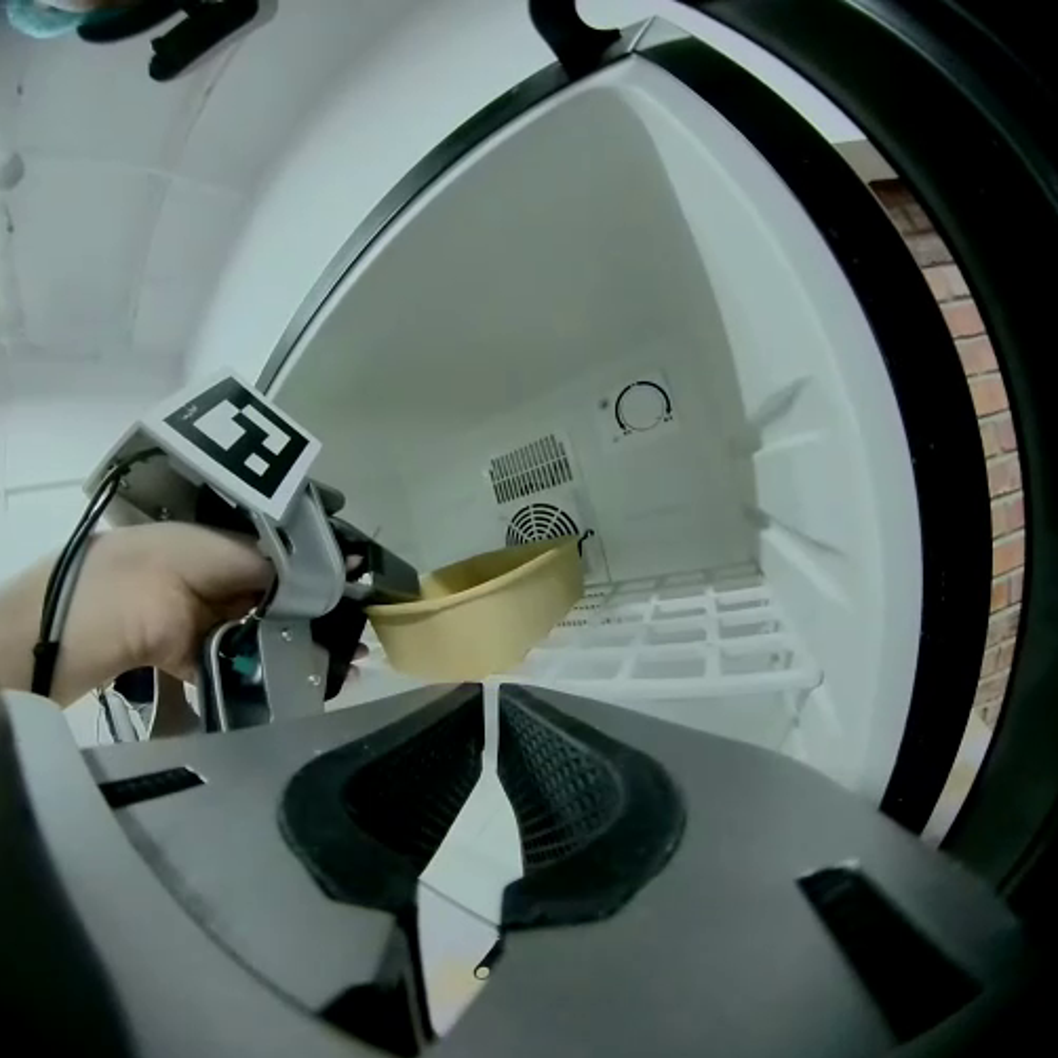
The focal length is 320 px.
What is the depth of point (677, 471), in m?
0.234
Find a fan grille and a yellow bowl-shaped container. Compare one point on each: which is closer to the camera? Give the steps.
Fan grille: at (538, 523), depth ≈ 31.5 cm
Yellow bowl-shaped container: at (481, 612), depth ≈ 16.4 cm
Depths: 16.4 < 31.5
Closer to the camera: yellow bowl-shaped container
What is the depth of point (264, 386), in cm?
17.9
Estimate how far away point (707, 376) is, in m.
0.200
